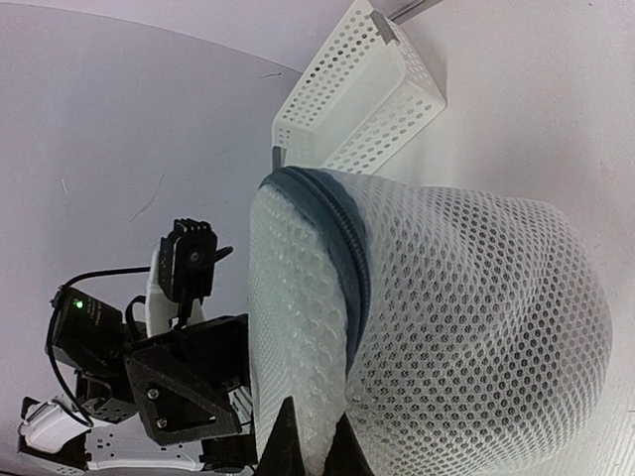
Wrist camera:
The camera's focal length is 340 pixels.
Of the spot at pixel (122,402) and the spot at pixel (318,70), the spot at pixel (122,402) is higher.
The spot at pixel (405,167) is 0.0 cm above the table.
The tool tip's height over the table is 23.2 cm.
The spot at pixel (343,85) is 1.5 cm above the table.
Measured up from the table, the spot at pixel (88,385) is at 32.2 cm.
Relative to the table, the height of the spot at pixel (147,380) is 27.2 cm.
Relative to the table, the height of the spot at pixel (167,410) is 25.9 cm.
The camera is 28.6 cm above the table.
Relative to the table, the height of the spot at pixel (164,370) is 26.2 cm.
